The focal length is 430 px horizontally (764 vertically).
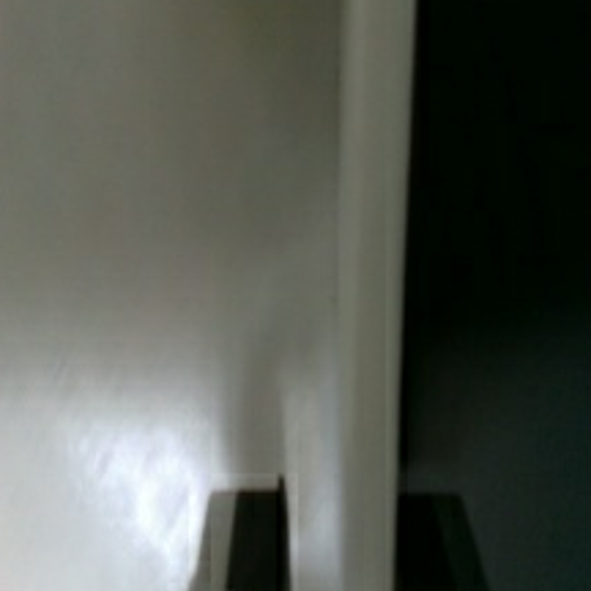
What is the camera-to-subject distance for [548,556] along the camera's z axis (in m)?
0.111

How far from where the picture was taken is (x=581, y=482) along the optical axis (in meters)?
0.107

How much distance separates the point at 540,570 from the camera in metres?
0.112

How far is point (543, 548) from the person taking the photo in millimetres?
110

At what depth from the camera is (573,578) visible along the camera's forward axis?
4.41 inches

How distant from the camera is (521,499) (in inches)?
4.27
